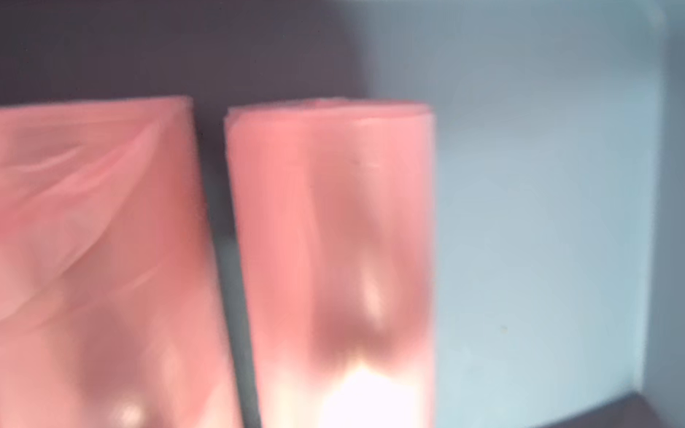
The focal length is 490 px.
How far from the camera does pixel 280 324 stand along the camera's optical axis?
3.99 inches

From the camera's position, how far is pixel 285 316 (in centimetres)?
10.0

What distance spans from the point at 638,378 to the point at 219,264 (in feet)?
0.55

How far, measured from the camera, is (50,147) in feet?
0.30

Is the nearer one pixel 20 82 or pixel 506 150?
pixel 20 82

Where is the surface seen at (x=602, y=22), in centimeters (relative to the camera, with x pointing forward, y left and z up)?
(14.8, -8.4, 5.8)

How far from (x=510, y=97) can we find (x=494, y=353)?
8.2cm

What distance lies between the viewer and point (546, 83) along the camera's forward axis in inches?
5.83

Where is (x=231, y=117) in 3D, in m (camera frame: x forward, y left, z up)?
(0.100, 0.021, 0.017)

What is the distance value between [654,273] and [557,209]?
52 mm

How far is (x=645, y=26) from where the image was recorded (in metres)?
0.15

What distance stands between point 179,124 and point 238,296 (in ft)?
0.18

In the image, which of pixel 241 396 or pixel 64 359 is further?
pixel 241 396

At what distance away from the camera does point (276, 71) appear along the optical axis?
132 mm

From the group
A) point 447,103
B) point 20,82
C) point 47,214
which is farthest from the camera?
point 447,103

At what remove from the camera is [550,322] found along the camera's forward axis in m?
0.17

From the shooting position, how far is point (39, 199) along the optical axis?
0.09 meters

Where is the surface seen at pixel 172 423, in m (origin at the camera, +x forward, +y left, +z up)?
(0.102, 0.032, -0.039)

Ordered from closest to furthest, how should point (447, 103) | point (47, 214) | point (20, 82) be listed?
1. point (47, 214)
2. point (20, 82)
3. point (447, 103)

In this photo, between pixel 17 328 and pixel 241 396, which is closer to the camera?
pixel 17 328

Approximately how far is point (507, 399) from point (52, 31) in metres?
0.17

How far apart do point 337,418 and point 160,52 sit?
0.294 ft

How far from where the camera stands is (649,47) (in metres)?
0.15
